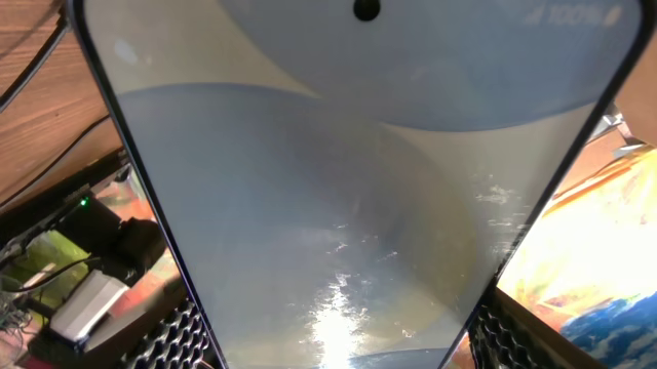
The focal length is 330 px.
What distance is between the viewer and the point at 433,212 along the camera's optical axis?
6.7cm

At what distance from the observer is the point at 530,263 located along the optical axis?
1.088 m

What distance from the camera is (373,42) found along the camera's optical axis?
0.048 metres

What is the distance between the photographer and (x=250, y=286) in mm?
82

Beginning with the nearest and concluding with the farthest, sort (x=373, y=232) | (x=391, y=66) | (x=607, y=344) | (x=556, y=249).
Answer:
1. (x=391, y=66)
2. (x=373, y=232)
3. (x=556, y=249)
4. (x=607, y=344)

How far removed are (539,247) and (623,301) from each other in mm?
413

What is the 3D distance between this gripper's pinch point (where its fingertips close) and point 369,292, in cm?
1.8

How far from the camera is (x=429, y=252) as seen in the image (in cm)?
7.4

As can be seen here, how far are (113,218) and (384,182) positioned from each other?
19.17 inches

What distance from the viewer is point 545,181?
62mm

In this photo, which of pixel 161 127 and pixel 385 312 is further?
pixel 385 312

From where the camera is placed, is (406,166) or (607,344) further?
(607,344)

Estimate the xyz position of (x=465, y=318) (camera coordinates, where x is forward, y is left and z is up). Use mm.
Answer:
(89, -37, -36)

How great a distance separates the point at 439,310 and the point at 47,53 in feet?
0.768

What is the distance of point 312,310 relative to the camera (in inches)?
3.46

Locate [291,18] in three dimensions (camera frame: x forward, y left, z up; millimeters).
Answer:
(46, 5, 23)

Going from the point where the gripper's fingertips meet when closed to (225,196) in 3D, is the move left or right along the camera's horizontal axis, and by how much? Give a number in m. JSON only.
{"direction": "left", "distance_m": 0.019}

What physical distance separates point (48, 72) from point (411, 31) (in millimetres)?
266

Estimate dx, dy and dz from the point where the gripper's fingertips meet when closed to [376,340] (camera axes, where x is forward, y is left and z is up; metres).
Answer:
(0.002, -0.015, -0.012)

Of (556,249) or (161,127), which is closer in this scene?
(161,127)

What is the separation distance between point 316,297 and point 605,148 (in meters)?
1.105

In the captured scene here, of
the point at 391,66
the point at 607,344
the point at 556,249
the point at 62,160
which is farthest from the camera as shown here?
the point at 607,344

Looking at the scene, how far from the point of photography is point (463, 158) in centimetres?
6.0

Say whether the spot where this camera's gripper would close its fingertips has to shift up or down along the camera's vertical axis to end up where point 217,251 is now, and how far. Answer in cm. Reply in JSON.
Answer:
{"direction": "up", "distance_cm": 1.9}

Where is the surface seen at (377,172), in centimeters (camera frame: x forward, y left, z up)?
(6.2, -0.9, 0.2)

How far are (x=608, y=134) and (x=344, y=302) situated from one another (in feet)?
3.561

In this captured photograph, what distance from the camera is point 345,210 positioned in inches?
2.66
